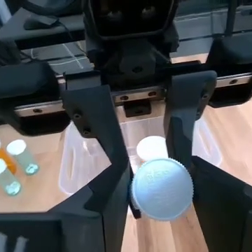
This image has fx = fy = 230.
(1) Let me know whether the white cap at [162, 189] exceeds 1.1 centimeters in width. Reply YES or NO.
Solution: YES
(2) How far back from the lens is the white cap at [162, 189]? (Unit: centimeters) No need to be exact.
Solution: 9 centimeters
